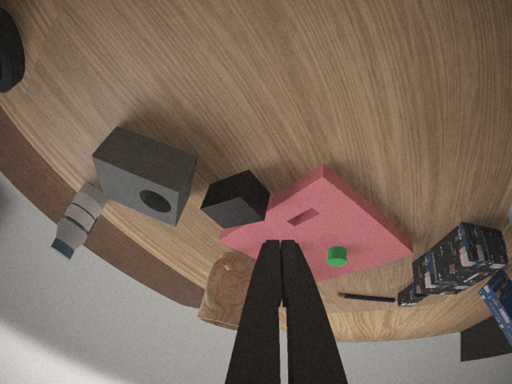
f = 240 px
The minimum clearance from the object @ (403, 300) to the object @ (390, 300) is 23 millimeters.
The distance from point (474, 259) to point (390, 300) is 246 millimeters.
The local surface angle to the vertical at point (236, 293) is 3°.
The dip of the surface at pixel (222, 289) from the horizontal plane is 87°.
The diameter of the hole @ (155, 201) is 28 millimeters.
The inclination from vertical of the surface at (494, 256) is 0°.
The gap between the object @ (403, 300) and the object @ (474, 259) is 58 millimeters.
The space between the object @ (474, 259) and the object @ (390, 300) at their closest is 142 millimeters.
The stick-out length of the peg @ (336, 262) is 13 millimeters.
